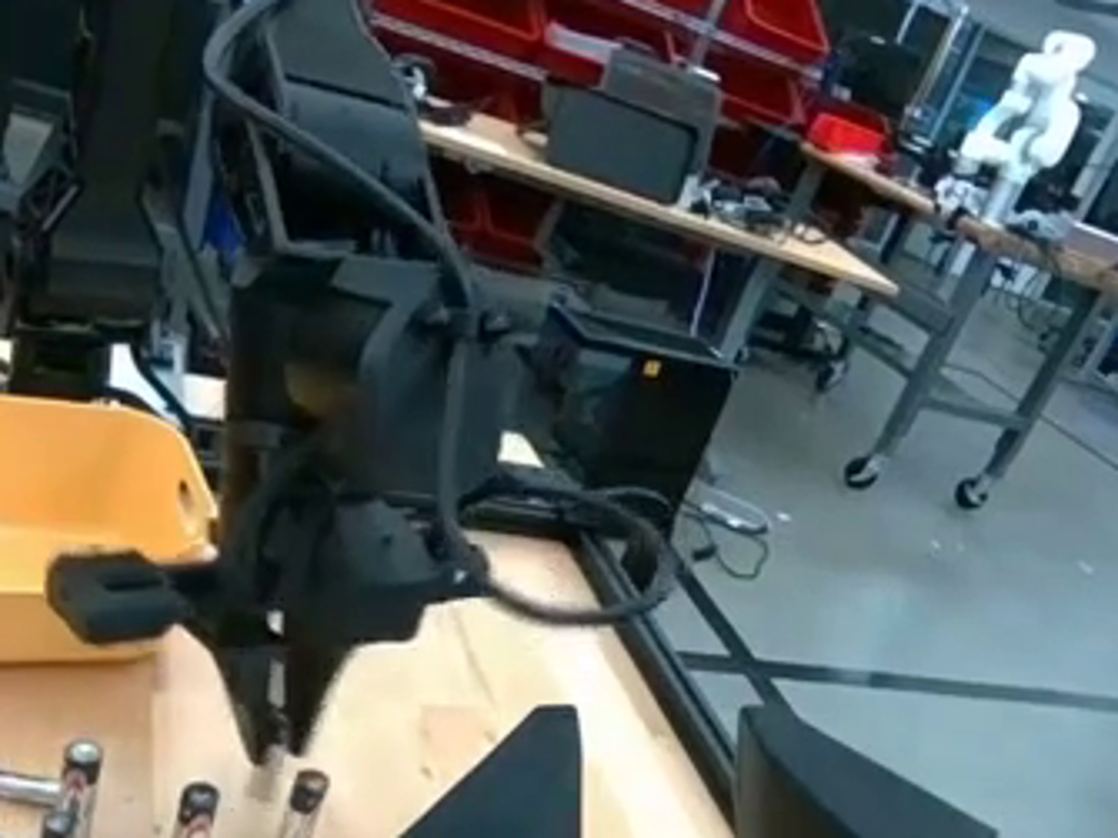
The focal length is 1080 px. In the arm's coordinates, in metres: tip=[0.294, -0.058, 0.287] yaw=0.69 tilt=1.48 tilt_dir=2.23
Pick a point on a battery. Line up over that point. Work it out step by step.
Battery: pixel (198, 796)
Going straight down, the gripper lands: below the image
Gap right in the image ≈ -0.083 m
Gap up in the image ≈ 0.239 m
Image right, in the arm's axes = (cos(yaw), sin(yaw)) = (cos(0.69), sin(0.69)) = (0.771, 0.637)
Image up, in the arm's axes = (-sin(yaw), cos(yaw)) = (-0.637, 0.771)
Move = gap right * image right + gap up * image up = -0.083 * (0.771, 0.637) + 0.239 * (-0.637, 0.771) = (-0.216, 0.131) m
Goal = tip + move = (0.294, -0.058) + (-0.216, 0.131) = (0.078, 0.073) m
Distance to move = sqrt((-0.216)^2 + 0.131^2) = 0.253 m
Already lined up (within 0.02 m)? 0.253 >= 0.02, so no
